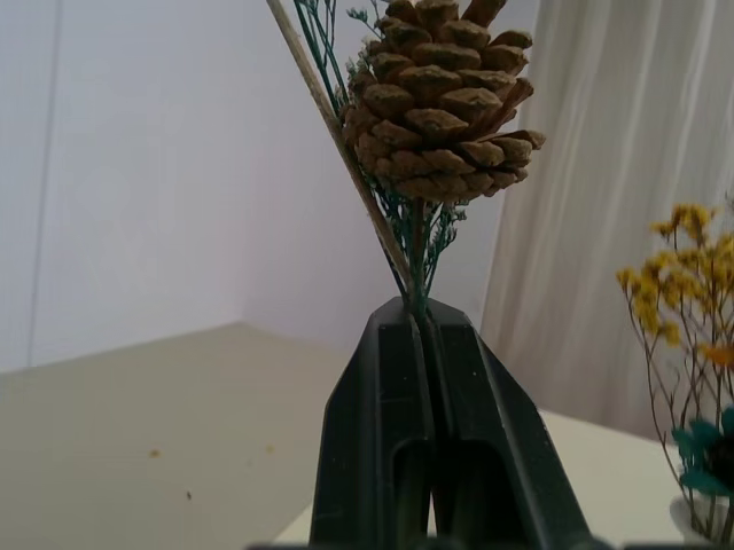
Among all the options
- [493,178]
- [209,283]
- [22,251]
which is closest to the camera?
[493,178]

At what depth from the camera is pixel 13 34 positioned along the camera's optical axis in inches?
16.85

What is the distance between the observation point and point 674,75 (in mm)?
1267

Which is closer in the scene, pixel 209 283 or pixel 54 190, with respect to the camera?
pixel 54 190

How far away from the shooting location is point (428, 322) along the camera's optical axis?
0.276 feet

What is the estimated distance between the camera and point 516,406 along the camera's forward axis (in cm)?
6.6

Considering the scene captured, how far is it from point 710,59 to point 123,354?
1.583m

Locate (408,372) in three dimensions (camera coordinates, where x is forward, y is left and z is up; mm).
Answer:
(70, -6, -15)

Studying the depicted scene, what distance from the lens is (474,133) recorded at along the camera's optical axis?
8.7 cm

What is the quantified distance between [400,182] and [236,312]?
2.568 ft

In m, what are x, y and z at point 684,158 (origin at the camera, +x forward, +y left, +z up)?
(1.270, -0.902, 0.338)

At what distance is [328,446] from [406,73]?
0.068 meters

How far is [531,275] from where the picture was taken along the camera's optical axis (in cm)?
153.7

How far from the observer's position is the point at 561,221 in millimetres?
1471

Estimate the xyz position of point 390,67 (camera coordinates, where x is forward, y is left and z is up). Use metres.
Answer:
(0.089, -0.005, 0.042)

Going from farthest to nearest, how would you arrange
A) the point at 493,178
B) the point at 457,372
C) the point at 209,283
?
the point at 209,283 → the point at 493,178 → the point at 457,372

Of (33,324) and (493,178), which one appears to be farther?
(33,324)

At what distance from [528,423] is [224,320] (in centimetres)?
79.2

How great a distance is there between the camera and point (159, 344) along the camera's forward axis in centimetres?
66.5

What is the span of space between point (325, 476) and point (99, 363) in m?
0.605

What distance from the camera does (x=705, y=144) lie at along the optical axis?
1.242 metres

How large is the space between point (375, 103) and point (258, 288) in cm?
81.3

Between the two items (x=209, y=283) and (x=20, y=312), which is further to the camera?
(x=209, y=283)
